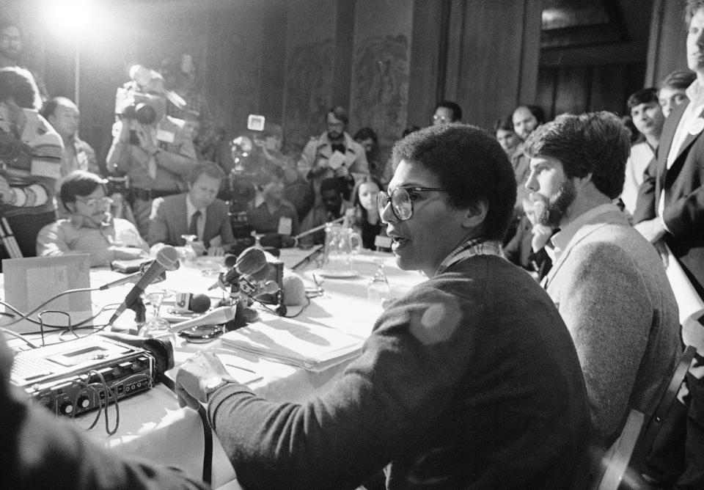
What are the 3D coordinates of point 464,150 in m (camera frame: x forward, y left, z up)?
(1.08, -0.21, 0.18)

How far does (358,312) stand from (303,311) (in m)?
0.21

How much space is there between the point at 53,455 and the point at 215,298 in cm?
172

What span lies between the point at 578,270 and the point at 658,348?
0.92 feet

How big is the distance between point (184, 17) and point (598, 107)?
7.78m

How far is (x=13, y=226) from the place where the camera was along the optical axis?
3.45m

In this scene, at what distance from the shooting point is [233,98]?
25.0ft

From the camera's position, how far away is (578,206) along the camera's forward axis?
1738mm

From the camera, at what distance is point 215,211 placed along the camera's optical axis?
395 centimetres

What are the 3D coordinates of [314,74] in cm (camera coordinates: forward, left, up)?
(814, 54, 243)

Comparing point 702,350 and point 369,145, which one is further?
point 369,145

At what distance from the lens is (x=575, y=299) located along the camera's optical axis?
4.44ft

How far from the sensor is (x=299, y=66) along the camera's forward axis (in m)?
8.27

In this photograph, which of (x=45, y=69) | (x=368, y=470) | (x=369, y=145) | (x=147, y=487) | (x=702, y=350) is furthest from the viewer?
(x=369, y=145)

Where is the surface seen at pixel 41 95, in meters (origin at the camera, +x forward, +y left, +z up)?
(5.07, 2.76, 1.33)

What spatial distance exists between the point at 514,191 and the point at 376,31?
23.7 feet

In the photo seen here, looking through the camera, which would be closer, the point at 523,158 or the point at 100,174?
the point at 523,158

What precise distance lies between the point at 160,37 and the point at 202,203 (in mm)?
3689

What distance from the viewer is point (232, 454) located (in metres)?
0.91

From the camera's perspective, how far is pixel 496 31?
7.23 meters

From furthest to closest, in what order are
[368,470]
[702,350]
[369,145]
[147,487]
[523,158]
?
[369,145] → [523,158] → [702,350] → [368,470] → [147,487]

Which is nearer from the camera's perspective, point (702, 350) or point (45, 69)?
point (702, 350)

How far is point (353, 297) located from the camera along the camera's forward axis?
7.83 feet
